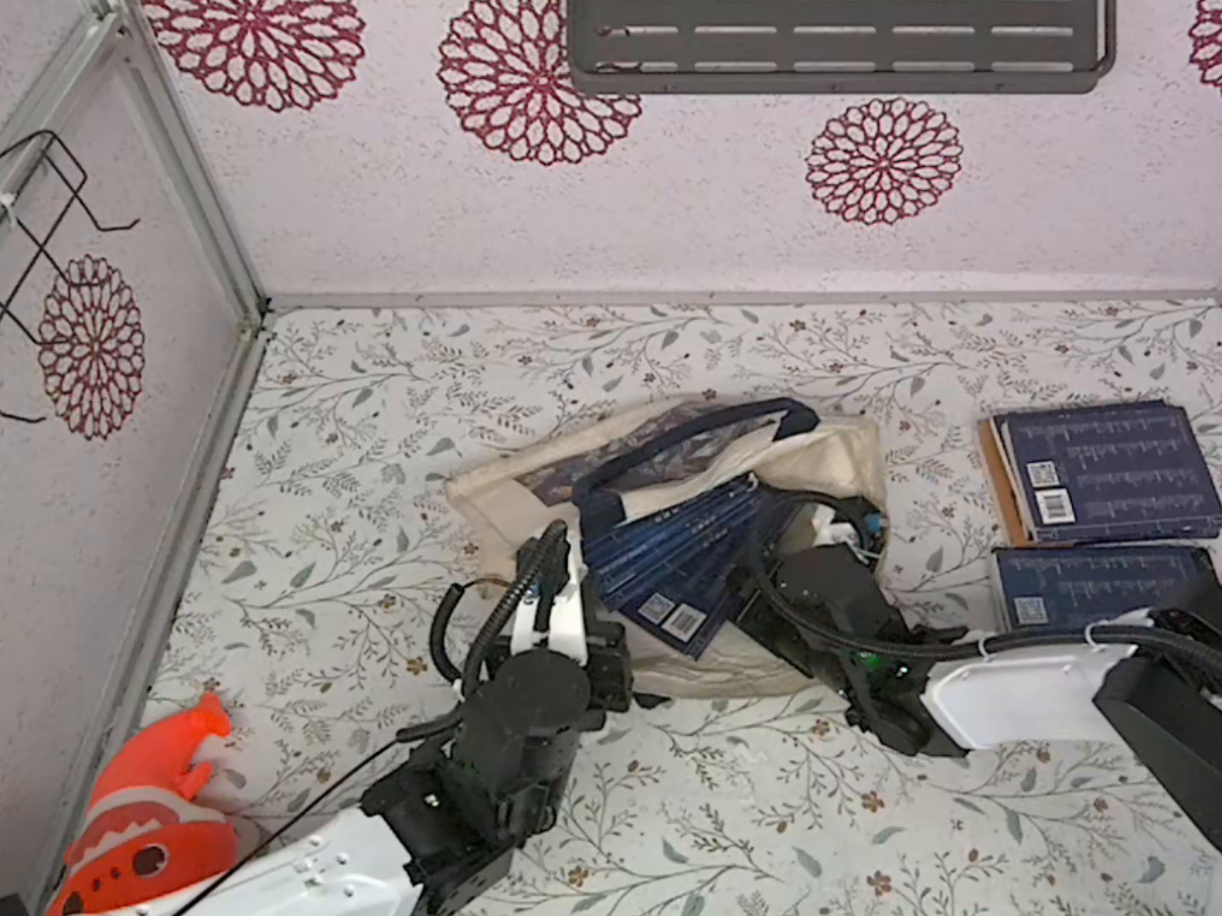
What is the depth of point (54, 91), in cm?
88.7
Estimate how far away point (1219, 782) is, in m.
0.490
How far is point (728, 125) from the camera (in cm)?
110.4
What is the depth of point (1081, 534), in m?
0.987
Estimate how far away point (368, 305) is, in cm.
123.9
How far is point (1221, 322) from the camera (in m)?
1.229
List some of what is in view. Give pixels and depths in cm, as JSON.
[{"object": "blue grid cover book", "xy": [1136, 470], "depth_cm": 101.4}, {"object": "red plastic object", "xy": [147, 837], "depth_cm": 76.6}]
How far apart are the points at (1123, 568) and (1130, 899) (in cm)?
28.9
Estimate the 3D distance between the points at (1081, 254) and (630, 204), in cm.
53.7
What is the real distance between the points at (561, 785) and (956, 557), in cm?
49.7
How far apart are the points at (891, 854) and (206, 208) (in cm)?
94.7
